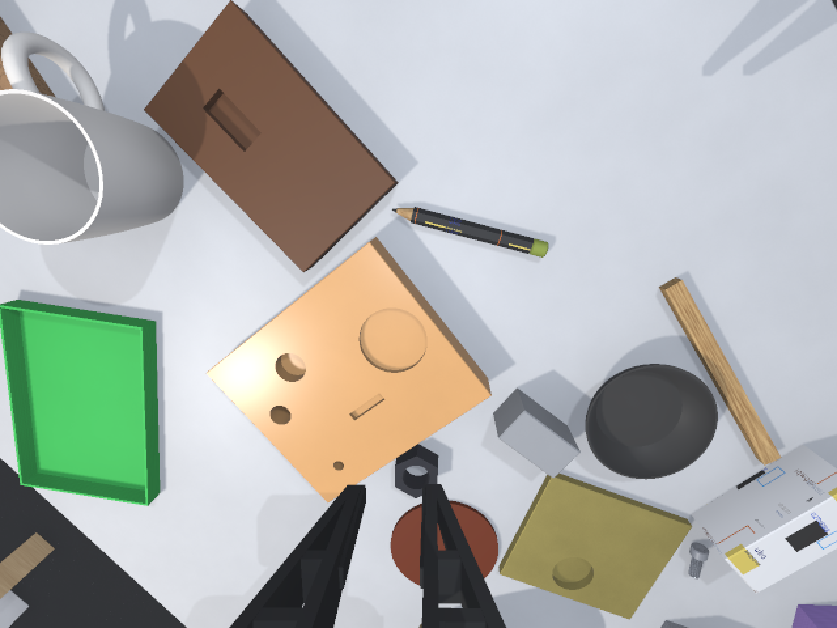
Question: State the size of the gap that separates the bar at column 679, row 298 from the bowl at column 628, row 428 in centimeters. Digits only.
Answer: 1.6

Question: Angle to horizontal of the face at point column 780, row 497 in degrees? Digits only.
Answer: 90

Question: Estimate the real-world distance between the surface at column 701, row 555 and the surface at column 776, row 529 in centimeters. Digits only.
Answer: 6.7

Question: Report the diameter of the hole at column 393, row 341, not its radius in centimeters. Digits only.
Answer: 4.5

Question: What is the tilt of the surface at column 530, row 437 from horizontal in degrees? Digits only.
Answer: 0

